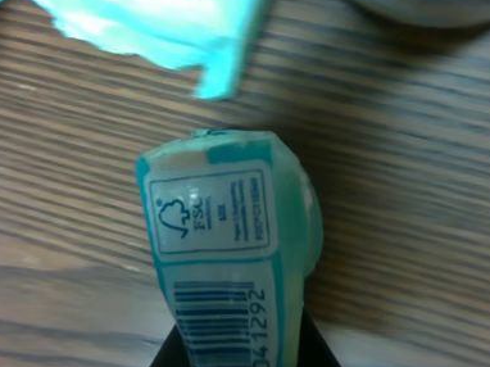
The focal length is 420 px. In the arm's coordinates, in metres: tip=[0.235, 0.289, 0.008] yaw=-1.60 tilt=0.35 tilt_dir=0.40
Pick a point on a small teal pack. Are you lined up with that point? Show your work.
Small teal pack: pixel (227, 191)
Where the gripper would land: (258, 321)
Error right in the image ≈ 0.000 m
Error up in the image ≈ 0.035 m
Image right, in the arm's axes = (cos(yaw), sin(yaw)) = (cos(-1.60), sin(-1.60)) = (-0.029, -1.000)
Image up, in the arm's axes = (-sin(yaw), cos(yaw)) = (1.000, -0.029)
Move = error right × image right + error up × image up = 0.000 × (-0.029, -1.000) + 0.035 × (1.000, -0.029) = (0.035, -0.001) m
Goal = tip + move = (0.235, 0.289) + (0.035, -0.001) = (0.270, 0.288) m
Distance to move = √(0.035² + (-0.001)²) = 0.035 m
Lined up (within 0.02 m)? 0.035 ≥ 0.02, so no
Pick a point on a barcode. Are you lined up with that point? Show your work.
Barcode: pixel (218, 306)
Where the gripper would land: (258, 321)
Error right in the image ≈ -0.001 m
Error up in the image ≈ 0.017 m
Image right, in the arm's axes = (cos(yaw), sin(yaw)) = (cos(-1.60), sin(-1.60)) = (-0.029, -1.000)
Image up, in the arm's axes = (-sin(yaw), cos(yaw)) = (1.000, -0.029)
Move = error right × image right + error up × image up = -0.001 × (-0.029, -1.000) + 0.017 × (1.000, -0.029) = (0.017, 0.001) m
Goal = tip + move = (0.235, 0.289) + (0.017, 0.001) = (0.252, 0.290) m
Distance to move = √(0.017² + 0.001²) = 0.017 m
Lined up (within 0.02 m)? 0.017 < 0.02, so yes
